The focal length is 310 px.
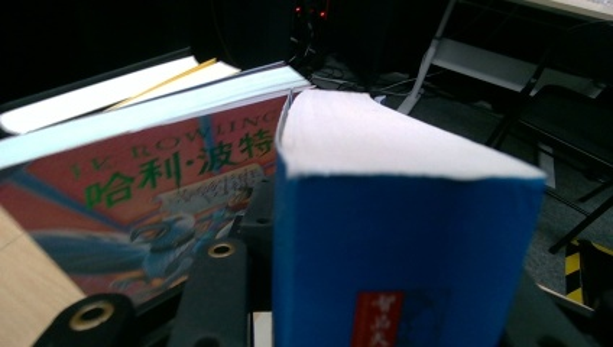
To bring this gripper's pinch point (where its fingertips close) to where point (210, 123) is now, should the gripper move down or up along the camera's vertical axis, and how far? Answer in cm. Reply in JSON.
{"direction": "up", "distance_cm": 3.6}

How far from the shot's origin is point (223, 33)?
4.685 ft

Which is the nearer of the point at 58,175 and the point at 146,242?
the point at 58,175

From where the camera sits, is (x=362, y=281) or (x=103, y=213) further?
(x=103, y=213)

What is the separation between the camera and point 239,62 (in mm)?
1597

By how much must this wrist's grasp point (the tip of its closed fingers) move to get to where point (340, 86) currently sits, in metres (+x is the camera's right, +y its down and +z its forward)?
(0.205, -0.543, 1.783)

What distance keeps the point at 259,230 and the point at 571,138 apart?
4.376 ft

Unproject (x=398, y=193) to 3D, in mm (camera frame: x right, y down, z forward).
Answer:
(13, 3, 45)

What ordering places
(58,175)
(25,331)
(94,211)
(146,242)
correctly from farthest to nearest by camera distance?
(25,331)
(146,242)
(94,211)
(58,175)

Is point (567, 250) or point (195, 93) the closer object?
point (195, 93)

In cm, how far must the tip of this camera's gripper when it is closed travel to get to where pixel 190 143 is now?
10.1

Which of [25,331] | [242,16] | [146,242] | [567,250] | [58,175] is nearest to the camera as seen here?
[58,175]

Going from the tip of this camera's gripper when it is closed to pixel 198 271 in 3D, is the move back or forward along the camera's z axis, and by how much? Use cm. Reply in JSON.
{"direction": "back", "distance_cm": 4.2}

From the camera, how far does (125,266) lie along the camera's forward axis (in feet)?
0.70

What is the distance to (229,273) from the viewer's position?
0.07m

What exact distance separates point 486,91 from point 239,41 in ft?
4.83

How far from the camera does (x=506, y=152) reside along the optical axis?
1.61 metres

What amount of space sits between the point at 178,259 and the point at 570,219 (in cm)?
168.4

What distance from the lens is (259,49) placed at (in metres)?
1.57

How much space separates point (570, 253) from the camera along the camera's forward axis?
121.9 cm

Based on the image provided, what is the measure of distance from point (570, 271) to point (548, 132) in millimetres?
537

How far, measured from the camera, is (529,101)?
46.56 inches

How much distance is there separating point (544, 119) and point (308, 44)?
3.967 ft

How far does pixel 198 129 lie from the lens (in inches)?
6.80

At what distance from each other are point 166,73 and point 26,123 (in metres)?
0.10

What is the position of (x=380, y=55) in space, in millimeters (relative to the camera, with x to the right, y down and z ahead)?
(382, -598, 1574)

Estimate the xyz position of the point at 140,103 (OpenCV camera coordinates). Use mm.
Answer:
(-88, -38, 167)
